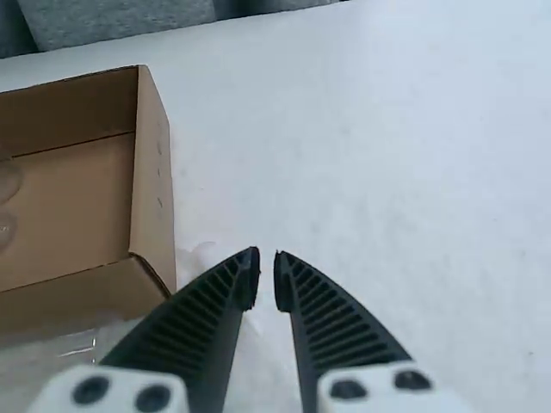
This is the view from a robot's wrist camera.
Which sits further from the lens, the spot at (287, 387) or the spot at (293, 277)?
spot at (287, 387)
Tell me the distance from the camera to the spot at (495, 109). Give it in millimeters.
294
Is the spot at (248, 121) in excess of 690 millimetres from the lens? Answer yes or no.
No.
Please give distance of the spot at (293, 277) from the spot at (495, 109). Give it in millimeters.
255
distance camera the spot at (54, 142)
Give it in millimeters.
299
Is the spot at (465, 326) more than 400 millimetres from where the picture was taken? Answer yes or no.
No.
